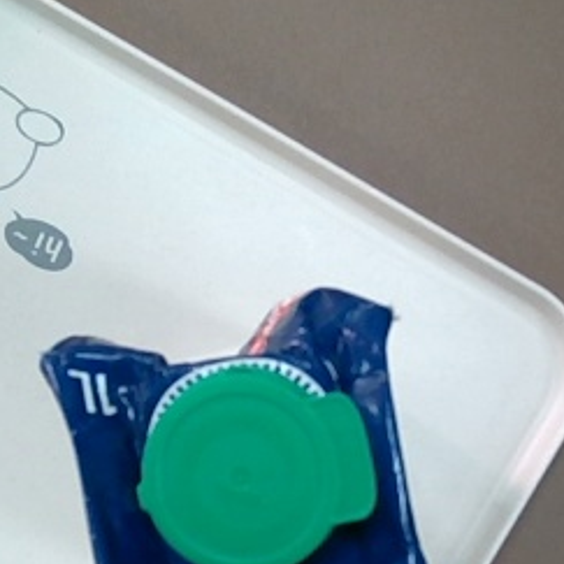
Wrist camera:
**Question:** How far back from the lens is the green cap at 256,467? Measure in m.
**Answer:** approximately 0.133 meters

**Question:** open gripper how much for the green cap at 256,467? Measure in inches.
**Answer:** approximately 1.4 inches

